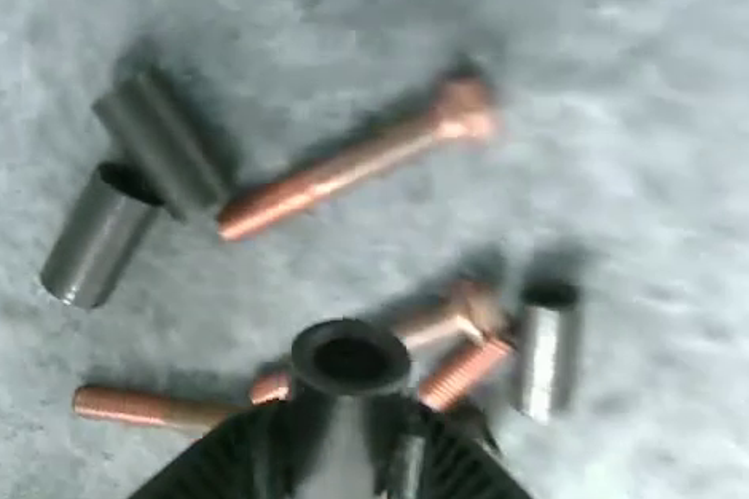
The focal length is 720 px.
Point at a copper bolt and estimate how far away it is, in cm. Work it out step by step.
Location: (459, 113)
Edges: (222, 209), (491, 100)
Apparent span = √((491 - 222)² + (209 - 100)²) = 290 px
Physical span ≈ 7.1 cm
Distance from the camera = focal length × physical span / apparent span = 720 × 7.1 / 290 = 17.6 cm
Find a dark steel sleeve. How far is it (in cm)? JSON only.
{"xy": [112, 214], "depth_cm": 17.1}
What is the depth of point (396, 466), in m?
0.116
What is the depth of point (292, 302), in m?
0.195
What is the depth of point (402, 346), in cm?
11.3
